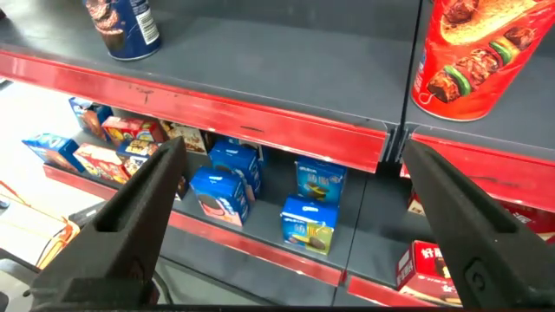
Tell me the distance between the camera and pixel [410, 35]. Answer: about 0.332 m
Based on this photo, what's the distance between pixel [410, 35] and pixel [58, 150]? Answer: about 0.810 m
Please determine whether pixel [58, 150] is closer to the camera than pixel [379, 121]. Answer: nope
